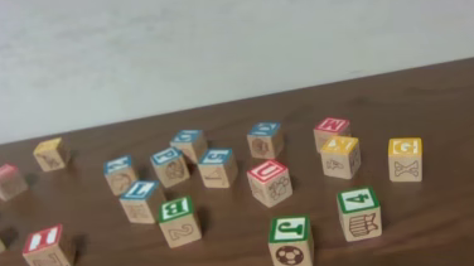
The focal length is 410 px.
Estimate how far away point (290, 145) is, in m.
0.484
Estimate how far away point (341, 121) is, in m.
0.448
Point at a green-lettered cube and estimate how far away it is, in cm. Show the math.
Position in the image: (290, 242)
Opposite edges: (269, 243), (313, 243)
Apparent size = 313 - 269 = 44 px
Actual size ≈ 3.3 cm
Depth = focal length × actual size / apparent size = 410 × 3.3 / 44 = 30.8 cm
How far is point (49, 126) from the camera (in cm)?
63.7
